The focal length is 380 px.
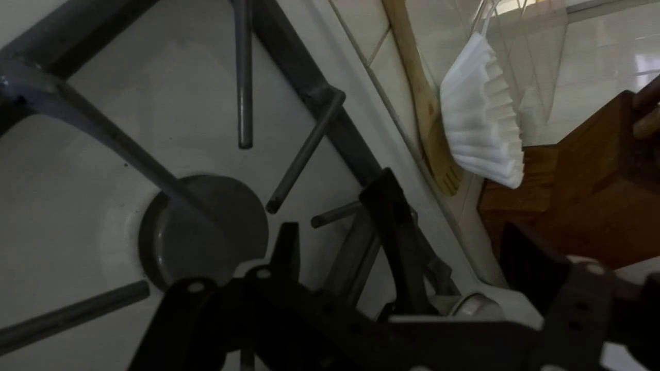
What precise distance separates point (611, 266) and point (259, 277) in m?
0.457

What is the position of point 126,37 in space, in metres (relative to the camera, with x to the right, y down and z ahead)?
(-0.093, -0.068, 0.170)

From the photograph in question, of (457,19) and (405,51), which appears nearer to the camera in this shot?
(405,51)

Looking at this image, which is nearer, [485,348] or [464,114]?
[485,348]

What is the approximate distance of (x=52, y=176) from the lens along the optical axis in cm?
15.3

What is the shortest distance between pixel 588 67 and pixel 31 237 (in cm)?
94.2

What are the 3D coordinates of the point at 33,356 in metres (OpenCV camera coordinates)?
(-0.118, 0.067, 0.149)

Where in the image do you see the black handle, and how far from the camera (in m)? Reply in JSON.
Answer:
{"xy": [394, 236], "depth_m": 0.200}

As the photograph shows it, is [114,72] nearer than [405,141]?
Yes

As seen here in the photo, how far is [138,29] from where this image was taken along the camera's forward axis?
174mm

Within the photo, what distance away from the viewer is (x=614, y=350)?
0.455m

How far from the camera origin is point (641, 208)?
13.42 inches

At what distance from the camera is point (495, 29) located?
51.1 cm

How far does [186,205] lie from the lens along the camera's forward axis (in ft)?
0.522

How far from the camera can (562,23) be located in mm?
822

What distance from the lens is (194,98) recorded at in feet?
0.651

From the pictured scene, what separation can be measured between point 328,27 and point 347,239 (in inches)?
6.26

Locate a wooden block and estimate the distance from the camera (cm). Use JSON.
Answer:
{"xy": [594, 190], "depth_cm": 35.5}

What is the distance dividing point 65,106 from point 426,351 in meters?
0.137
